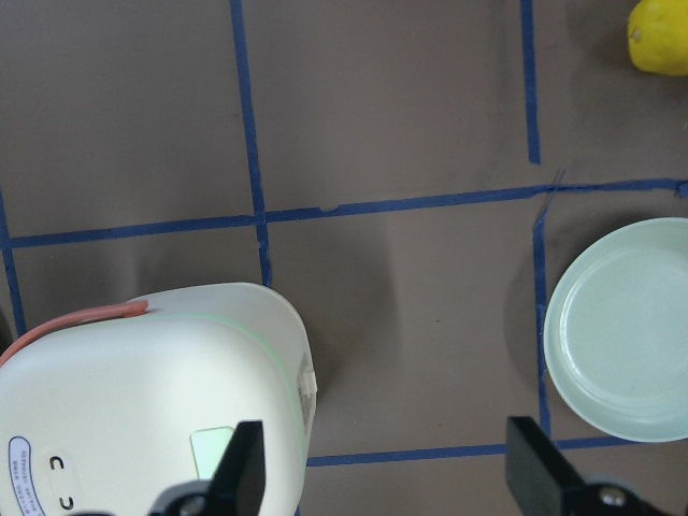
<question>Which is nearer to the camera, would you say: pixel 552,124 or pixel 269,344?
(A) pixel 552,124
(B) pixel 269,344</question>
<answer>(B)</answer>
<question>Which is nearer to the camera, would you say: pixel 634,130 or pixel 119,447?
(A) pixel 634,130
(B) pixel 119,447</question>
<answer>(B)</answer>
<question>distance from camera to pixel 630,75?
(A) 0.137 m
(B) 0.738 m
(C) 0.421 m
(D) 0.240 m</question>
<answer>(C)</answer>
<question>Distance of pixel 670,262 from the lens?
(A) 0.434 m
(B) 0.833 m
(C) 1.601 m
(D) 0.226 m</question>
<answer>(A)</answer>
<question>What distance separates pixel 514,123 from the camera?
(A) 0.237 m
(B) 0.430 m
(C) 1.406 m
(D) 0.777 m</question>
<answer>(B)</answer>
<question>Measure pixel 269,344 to pixel 119,447, straight line.
(A) 0.060 m
(B) 0.036 m
(C) 0.102 m</question>
<answer>(C)</answer>
<question>How long would a straight line from pixel 670,262 to pixel 634,130 be?
(A) 0.120 m
(B) 0.063 m</question>
<answer>(A)</answer>
